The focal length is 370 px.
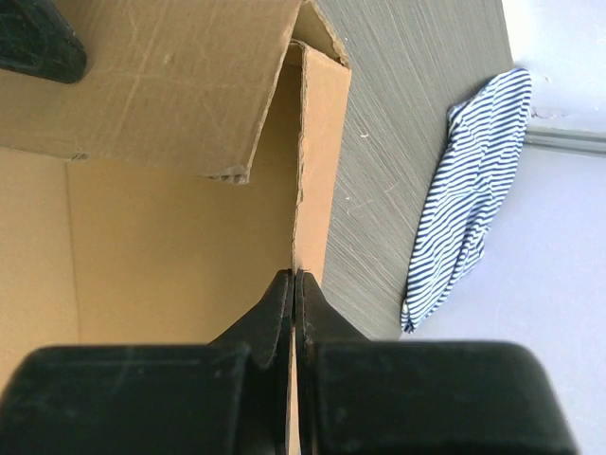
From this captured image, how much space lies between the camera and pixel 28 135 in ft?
0.392

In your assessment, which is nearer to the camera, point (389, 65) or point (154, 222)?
point (154, 222)

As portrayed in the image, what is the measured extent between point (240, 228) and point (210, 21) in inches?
4.79

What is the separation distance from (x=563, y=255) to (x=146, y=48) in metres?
0.696

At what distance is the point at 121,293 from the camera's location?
0.892ft

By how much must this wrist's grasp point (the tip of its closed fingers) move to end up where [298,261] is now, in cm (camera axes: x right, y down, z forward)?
(0.2, -0.7, -0.9)

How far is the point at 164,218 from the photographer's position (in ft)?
0.809

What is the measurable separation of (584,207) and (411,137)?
38.2 centimetres

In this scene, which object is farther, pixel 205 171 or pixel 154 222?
pixel 154 222

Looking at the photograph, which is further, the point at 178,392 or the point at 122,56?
the point at 122,56

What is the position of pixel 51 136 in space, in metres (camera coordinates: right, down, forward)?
(-0.079, -0.031, 0.118)

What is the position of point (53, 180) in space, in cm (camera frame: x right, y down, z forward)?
(-16.3, -3.4, 24.6)

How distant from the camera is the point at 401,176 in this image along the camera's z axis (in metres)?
0.484

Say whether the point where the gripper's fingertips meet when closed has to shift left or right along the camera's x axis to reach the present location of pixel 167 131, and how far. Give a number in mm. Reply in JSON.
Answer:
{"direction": "left", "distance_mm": 37}

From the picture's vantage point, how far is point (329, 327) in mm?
88

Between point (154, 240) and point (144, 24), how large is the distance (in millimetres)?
161

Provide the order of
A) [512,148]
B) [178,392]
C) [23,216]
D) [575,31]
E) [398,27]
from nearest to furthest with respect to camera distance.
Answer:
[178,392] → [23,216] → [398,27] → [575,31] → [512,148]

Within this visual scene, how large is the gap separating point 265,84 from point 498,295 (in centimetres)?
64.8

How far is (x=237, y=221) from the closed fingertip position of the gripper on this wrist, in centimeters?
8.0

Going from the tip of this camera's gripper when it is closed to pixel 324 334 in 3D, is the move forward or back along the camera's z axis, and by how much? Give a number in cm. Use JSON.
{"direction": "back", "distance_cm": 6.6}

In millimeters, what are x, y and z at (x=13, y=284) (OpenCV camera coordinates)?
(-189, 35, 245)

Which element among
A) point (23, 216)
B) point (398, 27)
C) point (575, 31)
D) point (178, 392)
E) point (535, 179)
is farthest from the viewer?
point (535, 179)

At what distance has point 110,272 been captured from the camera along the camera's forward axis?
0.270m

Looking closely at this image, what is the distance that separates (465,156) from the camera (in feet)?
1.794

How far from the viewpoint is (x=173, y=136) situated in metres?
0.112

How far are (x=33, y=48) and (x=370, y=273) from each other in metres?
0.451

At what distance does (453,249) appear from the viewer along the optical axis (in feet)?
1.928
